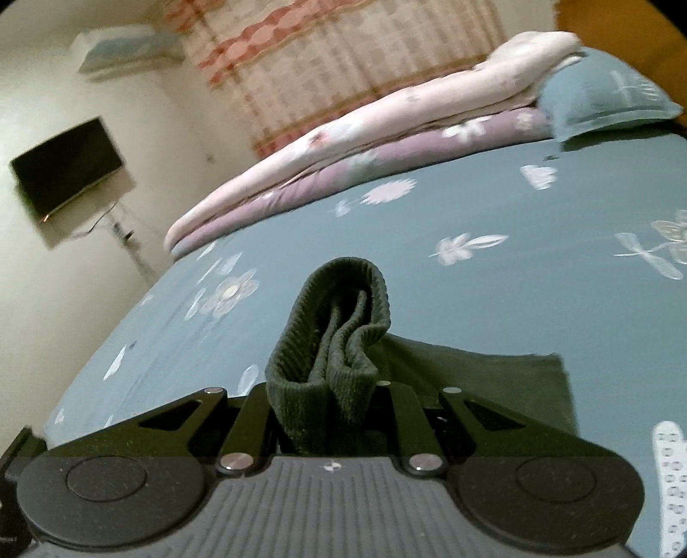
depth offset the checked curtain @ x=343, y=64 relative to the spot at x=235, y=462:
186 centimetres
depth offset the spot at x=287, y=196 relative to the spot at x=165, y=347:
36 centimetres
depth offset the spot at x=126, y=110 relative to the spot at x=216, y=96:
-54 centimetres
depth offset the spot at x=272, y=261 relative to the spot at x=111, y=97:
-78 centimetres
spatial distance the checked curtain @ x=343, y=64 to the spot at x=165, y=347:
225 centimetres
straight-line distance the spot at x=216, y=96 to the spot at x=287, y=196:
200 centimetres
